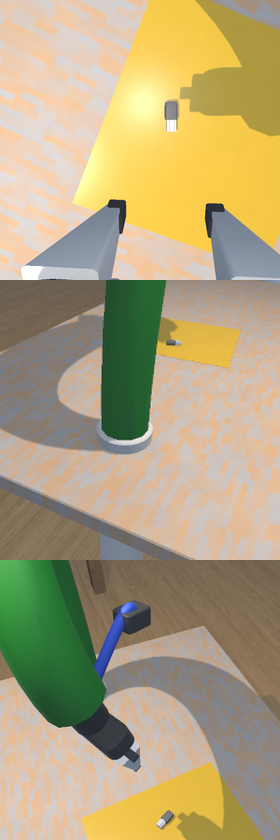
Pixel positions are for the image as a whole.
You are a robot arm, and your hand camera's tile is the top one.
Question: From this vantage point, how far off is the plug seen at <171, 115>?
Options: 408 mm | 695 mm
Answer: 408 mm

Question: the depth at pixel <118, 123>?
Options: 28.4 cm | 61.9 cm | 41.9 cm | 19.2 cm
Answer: 41.9 cm

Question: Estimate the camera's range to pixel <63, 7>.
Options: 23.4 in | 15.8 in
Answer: 15.8 in

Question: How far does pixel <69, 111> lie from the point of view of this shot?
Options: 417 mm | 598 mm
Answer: 417 mm

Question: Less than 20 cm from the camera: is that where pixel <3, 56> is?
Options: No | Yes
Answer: No

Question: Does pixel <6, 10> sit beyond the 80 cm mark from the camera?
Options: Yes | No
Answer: No

